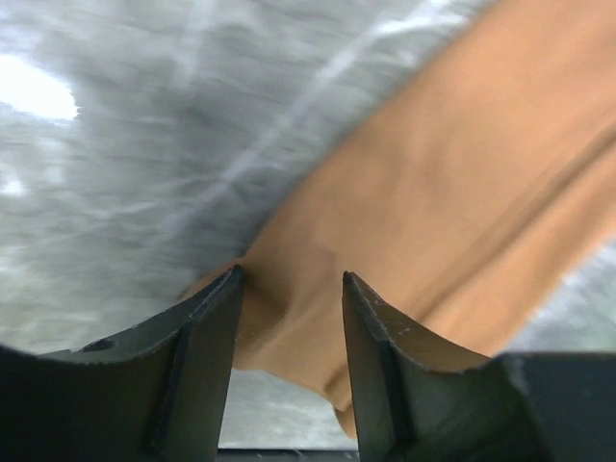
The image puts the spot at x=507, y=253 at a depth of 20 centimeters.
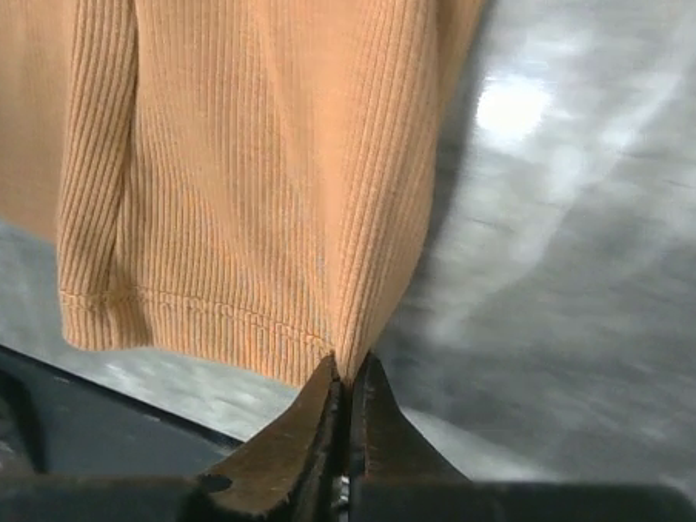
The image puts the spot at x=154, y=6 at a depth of 13 centimeters.
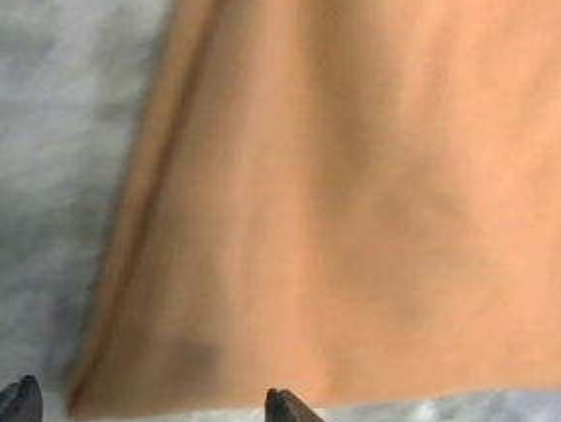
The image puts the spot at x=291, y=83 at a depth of 16 centimeters.
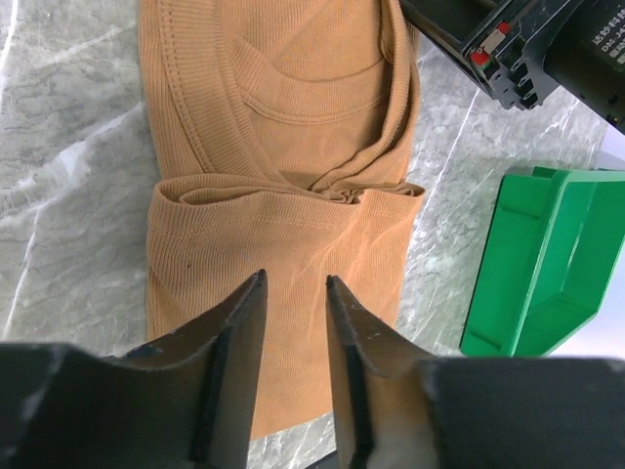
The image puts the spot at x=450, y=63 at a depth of 29 centimeters.
